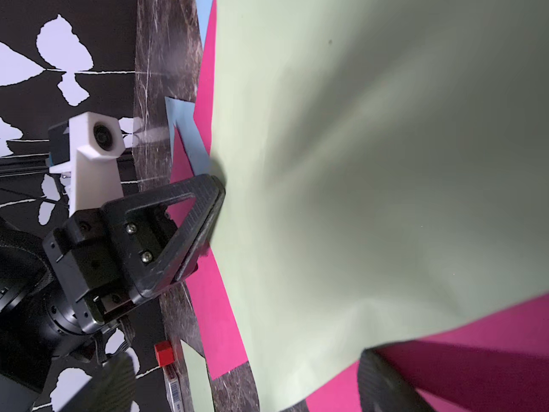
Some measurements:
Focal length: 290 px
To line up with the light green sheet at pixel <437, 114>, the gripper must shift right.
